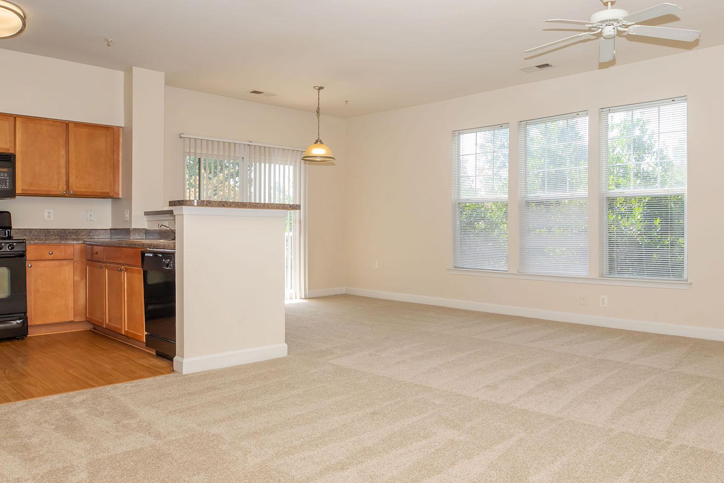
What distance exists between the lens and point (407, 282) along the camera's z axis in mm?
8167

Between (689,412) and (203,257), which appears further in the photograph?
(203,257)

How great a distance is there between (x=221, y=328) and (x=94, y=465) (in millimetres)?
1807

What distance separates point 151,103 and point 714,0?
5.69 m

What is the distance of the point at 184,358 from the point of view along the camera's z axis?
4.19 m

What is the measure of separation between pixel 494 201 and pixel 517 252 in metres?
0.77

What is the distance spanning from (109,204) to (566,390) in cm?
554

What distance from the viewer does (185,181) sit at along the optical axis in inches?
286

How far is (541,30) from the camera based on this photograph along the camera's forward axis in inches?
190

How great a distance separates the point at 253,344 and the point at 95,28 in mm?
3208

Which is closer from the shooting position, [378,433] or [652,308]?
[378,433]

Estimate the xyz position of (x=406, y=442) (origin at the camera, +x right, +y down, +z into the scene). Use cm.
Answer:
(23, 101, 277)

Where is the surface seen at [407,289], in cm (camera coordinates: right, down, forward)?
(70, 71, 817)

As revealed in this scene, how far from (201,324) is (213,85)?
12.7 ft

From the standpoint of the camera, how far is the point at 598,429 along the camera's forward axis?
291 centimetres

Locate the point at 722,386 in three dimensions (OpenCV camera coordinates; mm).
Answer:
(2479, 994, 3609)

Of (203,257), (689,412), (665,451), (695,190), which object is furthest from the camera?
(695,190)

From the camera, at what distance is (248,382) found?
3901mm

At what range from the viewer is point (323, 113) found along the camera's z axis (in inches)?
343

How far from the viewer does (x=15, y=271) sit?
5513 mm

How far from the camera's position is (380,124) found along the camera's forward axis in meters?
8.53

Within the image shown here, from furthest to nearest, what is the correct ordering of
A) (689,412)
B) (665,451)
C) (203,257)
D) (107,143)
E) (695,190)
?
1. (107,143)
2. (695,190)
3. (203,257)
4. (689,412)
5. (665,451)
